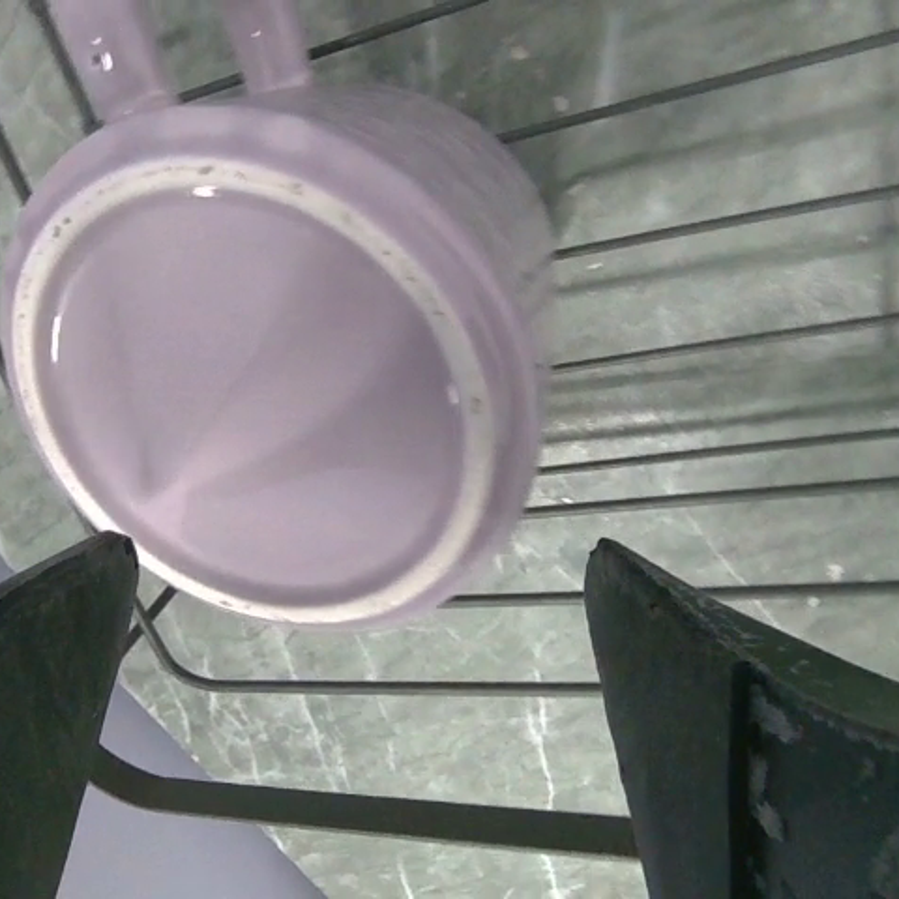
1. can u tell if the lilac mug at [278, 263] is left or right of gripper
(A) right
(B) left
(B) left
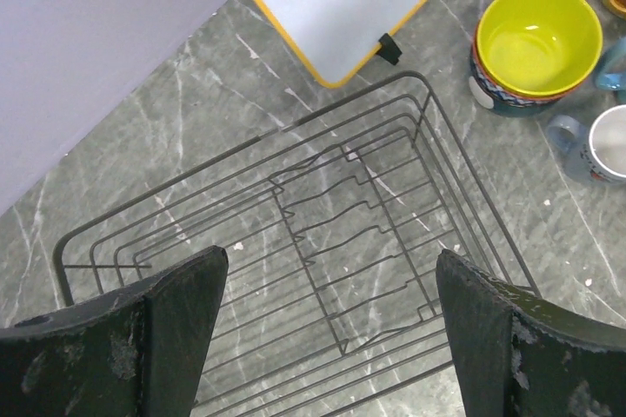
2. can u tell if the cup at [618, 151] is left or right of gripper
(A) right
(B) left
(A) right
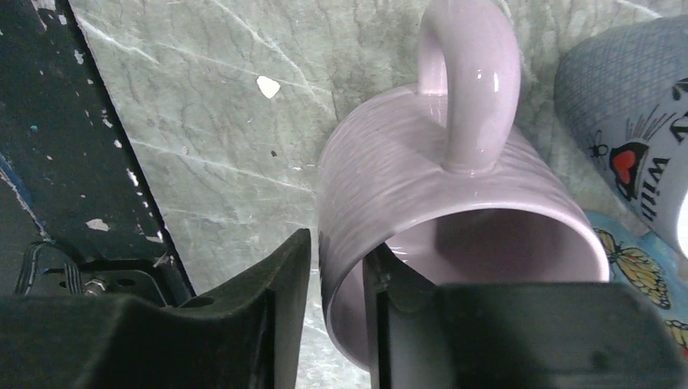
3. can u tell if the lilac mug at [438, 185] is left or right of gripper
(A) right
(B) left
(A) right
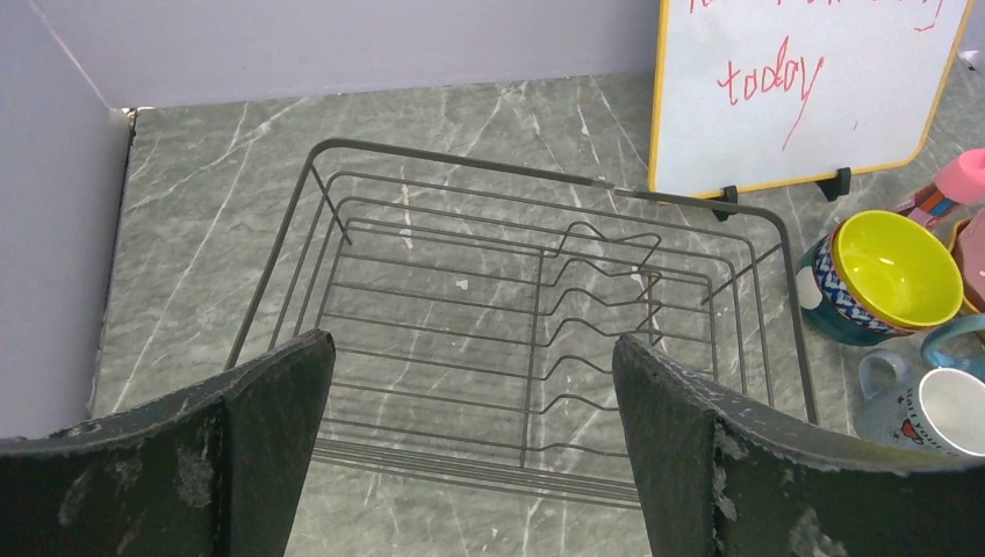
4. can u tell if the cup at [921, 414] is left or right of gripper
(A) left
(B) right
(B) right
